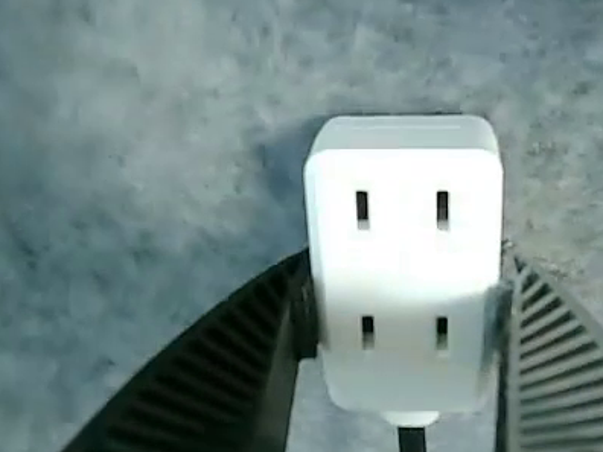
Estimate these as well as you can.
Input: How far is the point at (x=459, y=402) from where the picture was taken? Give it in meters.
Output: Depth: 0.132 meters.
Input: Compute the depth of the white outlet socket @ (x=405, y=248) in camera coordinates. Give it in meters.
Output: Somewhere near 0.117 meters.
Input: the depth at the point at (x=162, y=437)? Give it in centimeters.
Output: It's about 9.3 centimeters away.
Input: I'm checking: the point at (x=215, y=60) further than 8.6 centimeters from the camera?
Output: Yes.
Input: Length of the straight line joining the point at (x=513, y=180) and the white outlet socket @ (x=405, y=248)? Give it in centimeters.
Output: It comes to 3.4 centimeters.
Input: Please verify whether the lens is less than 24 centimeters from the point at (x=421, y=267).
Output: Yes.
